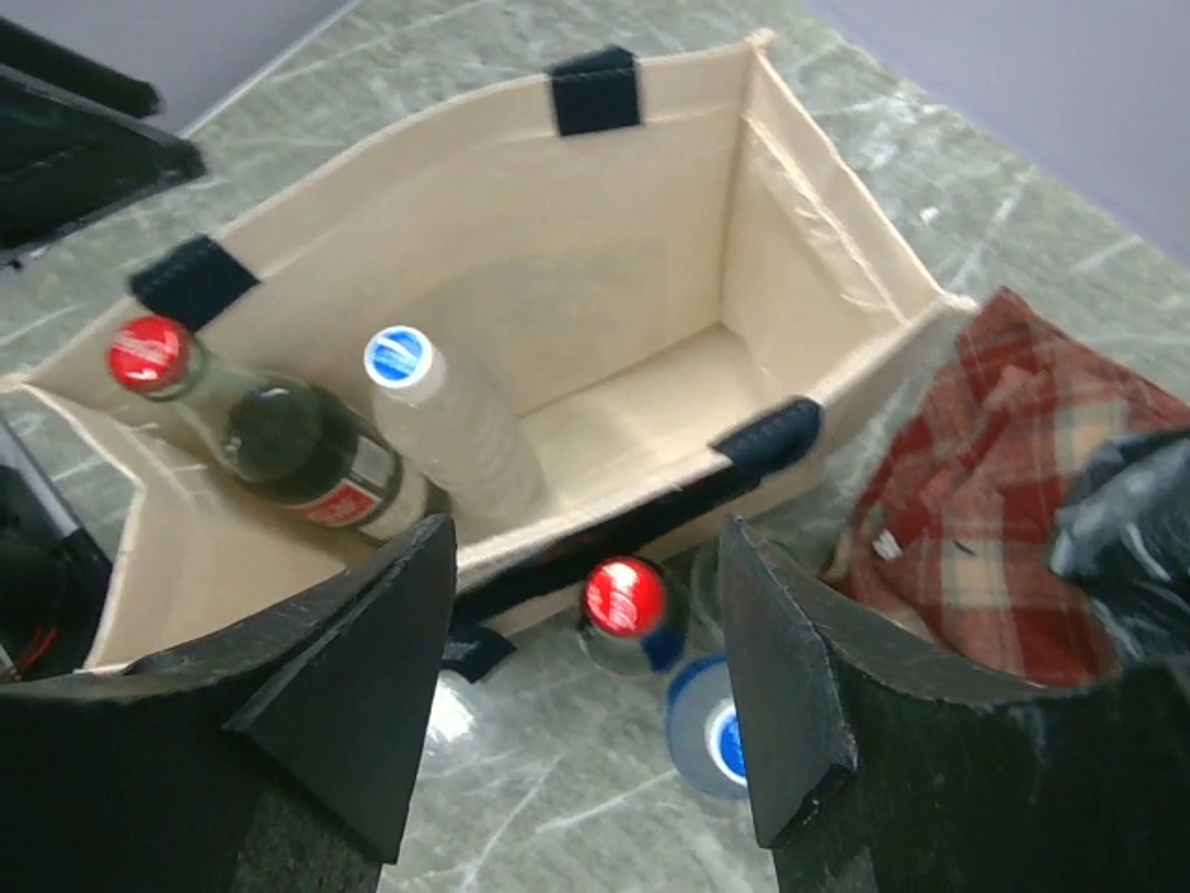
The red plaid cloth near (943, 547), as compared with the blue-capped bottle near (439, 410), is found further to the right in the image.
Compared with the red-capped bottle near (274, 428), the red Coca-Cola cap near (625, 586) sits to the right in the photo.
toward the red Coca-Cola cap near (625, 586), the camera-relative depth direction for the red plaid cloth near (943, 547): closer
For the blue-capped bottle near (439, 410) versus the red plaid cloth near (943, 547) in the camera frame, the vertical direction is up.
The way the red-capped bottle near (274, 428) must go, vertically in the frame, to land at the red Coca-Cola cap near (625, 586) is down.
